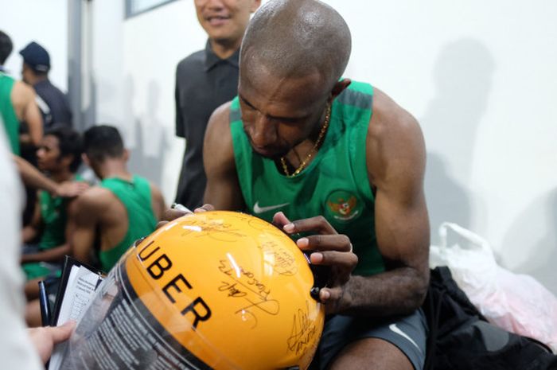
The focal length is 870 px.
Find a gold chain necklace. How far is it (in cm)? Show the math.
Position in the image: (312, 149)
Opposite edges: (287, 177), (330, 104)
Apparent size = √((330 − 287)² + (177 − 104)²) = 85 px
Physical size ≈ 14.6 cm
Distance from the camera = focal length × physical size ÷ apparent size = 870 × 14.6 ÷ 85 = 149.4 cm
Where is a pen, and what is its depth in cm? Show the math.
Position in the image: (44, 305)
Opposite edges: (41, 280), (46, 325)
Apparent size = √((46 − 41)² + (325 − 280)²) = 45 px
Physical size ≈ 6.5 cm
Distance from the camera = focal length × physical size ÷ apparent size = 870 × 6.5 ÷ 45 = 125.7 cm
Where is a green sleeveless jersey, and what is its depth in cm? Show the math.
Position in the image: (319, 178)
Opposite edges: (231, 107), (383, 261)
Apparent size = √((383 − 231)² + (261 − 107)²) = 216 px
Physical size ≈ 37.7 cm
Distance from the camera = focal length × physical size ÷ apparent size = 870 × 37.7 ÷ 216 = 151.8 cm
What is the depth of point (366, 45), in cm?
223.3
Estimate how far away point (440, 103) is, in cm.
207.5
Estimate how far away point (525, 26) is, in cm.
189.2
